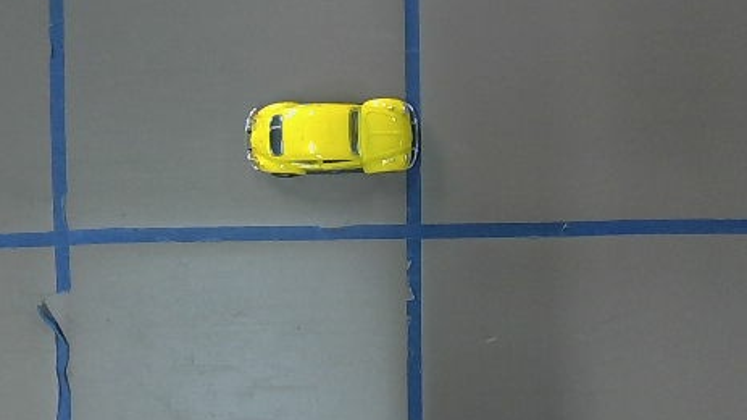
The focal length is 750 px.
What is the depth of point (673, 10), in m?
0.496
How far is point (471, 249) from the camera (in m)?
0.505
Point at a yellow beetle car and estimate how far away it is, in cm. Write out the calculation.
Location: (294, 139)
Edges: (247, 140), (418, 134)
Apparent size = √((418 - 247)² + (140 - 134)²) = 171 px
Real size ≈ 11.2 cm
Distance from the camera = focal length × real size / apparent size = 750 × 11.2 / 171 = 49.1 cm
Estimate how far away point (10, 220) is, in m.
0.512
